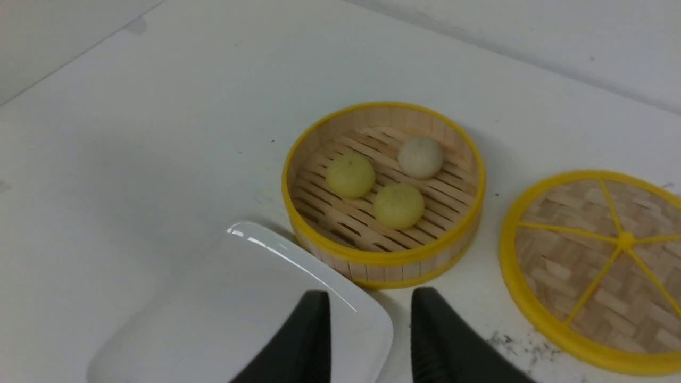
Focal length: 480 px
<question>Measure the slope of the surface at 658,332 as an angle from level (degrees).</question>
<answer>13</answer>
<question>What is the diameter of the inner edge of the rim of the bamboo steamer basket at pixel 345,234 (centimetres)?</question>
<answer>21.4</answer>
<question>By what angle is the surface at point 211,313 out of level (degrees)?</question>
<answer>2</answer>
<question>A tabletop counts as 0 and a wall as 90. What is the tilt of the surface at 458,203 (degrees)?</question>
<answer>7</answer>
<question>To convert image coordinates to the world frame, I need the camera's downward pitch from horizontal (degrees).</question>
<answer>51</answer>
